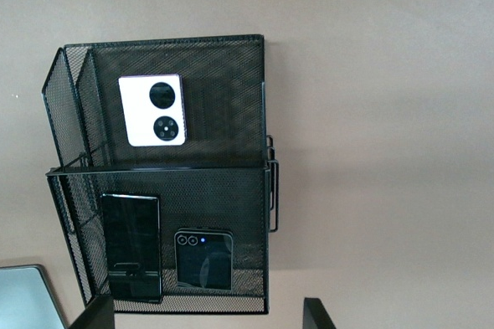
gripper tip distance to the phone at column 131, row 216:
11 in.
